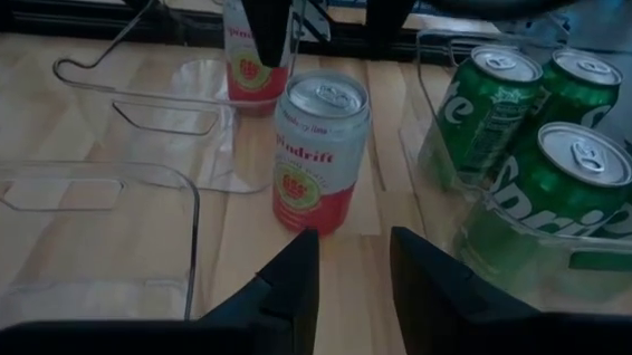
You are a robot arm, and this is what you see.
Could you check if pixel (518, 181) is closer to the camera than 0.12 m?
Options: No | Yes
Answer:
No
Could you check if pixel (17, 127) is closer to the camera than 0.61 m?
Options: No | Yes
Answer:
Yes
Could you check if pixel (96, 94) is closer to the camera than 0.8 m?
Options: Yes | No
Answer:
Yes
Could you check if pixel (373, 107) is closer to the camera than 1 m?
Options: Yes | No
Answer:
Yes
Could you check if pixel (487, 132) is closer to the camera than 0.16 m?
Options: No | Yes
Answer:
No
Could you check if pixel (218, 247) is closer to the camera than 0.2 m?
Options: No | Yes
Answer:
No
